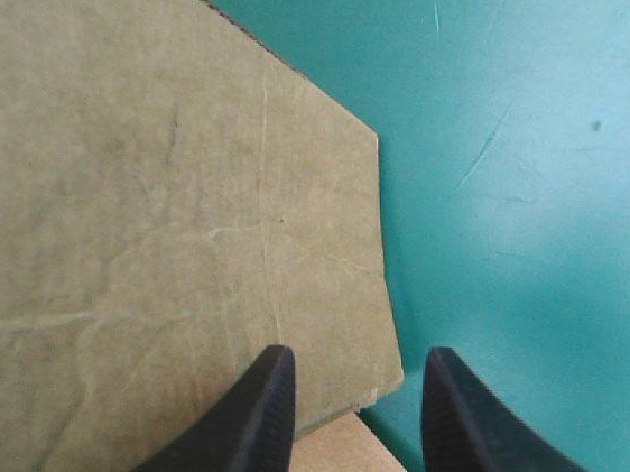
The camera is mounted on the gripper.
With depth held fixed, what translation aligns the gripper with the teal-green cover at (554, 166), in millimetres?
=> right: 75 and up: 25
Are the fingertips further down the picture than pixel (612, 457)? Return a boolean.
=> False
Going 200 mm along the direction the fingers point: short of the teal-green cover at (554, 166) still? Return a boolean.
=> False
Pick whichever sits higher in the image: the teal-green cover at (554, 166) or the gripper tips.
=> The teal-green cover at (554, 166)
